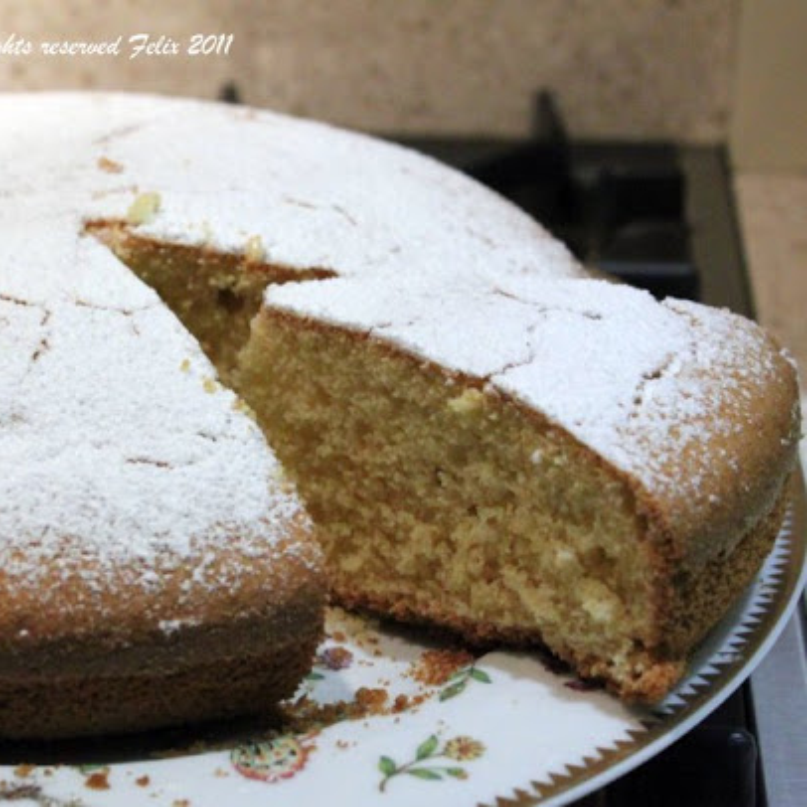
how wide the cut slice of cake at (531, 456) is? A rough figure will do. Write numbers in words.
seventy-three millimetres
